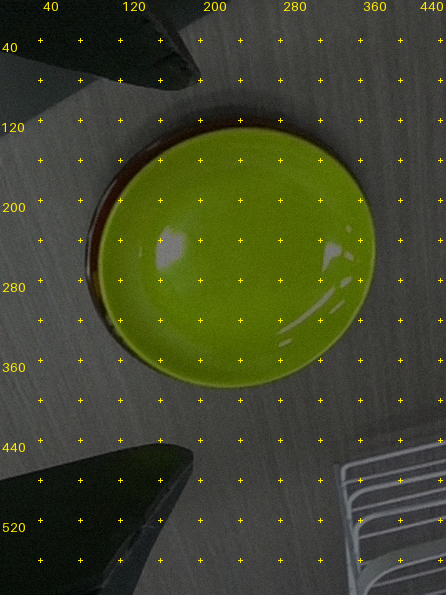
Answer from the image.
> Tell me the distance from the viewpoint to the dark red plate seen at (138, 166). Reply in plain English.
I'd estimate 29.2cm.
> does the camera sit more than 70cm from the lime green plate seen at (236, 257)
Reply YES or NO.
NO.
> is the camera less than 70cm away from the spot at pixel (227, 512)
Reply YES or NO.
YES.
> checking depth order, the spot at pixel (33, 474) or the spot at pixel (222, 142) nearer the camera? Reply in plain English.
The spot at pixel (33, 474) is nearer.
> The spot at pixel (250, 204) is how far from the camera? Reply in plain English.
It's about 31.9cm away.
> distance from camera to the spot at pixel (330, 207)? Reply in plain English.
I'd estimate 32.3cm.
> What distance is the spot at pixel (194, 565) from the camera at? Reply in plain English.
It's roughly 45.1cm from the lens.
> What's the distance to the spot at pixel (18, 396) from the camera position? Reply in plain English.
The spot at pixel (18, 396) sits about 36.3cm away.
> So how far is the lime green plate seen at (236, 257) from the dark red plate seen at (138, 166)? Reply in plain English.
approx 7.6cm
